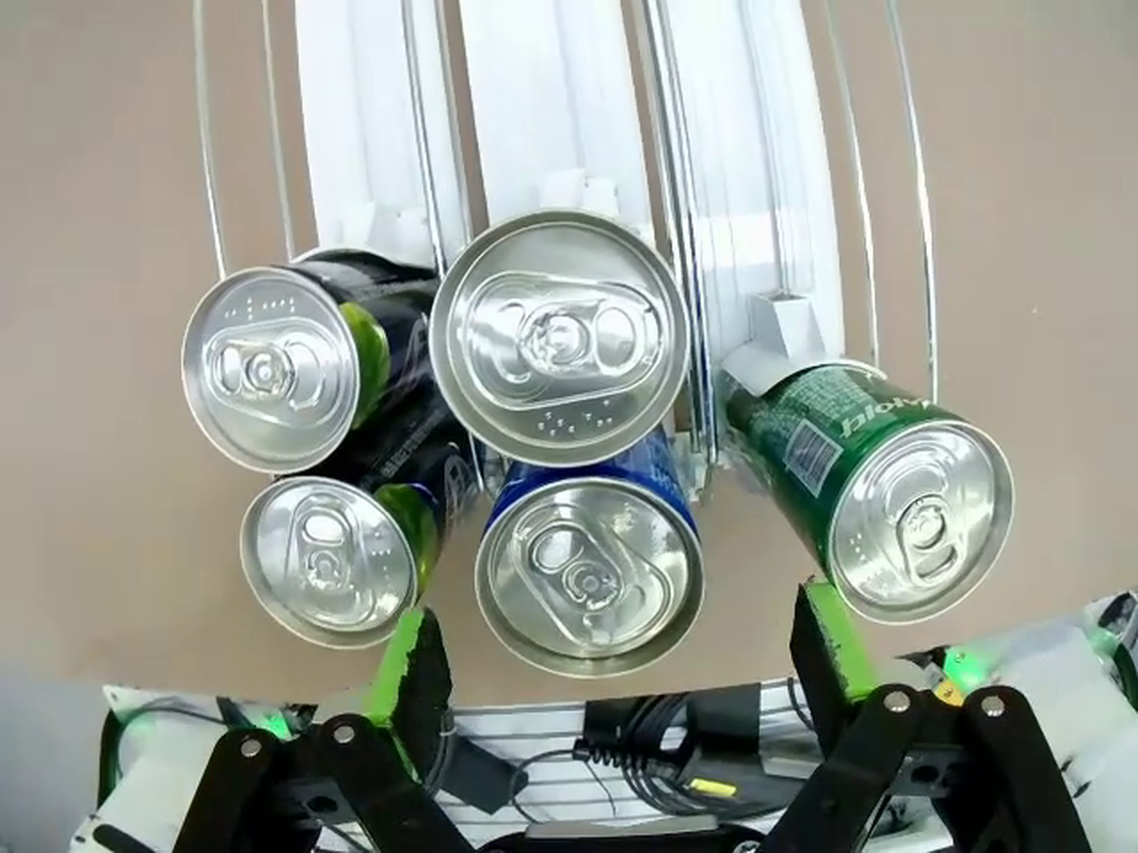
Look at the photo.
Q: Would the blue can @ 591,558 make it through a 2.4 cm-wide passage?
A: No
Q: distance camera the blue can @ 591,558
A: 13.7 cm
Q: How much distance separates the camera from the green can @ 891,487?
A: 12.7 cm
